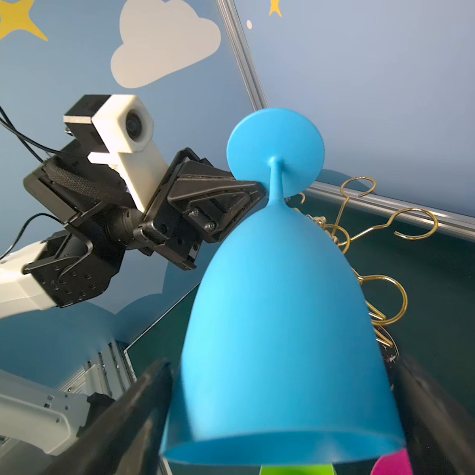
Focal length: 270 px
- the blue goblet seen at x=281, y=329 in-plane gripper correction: right by 0.2 centimetres, up by 2.8 centimetres
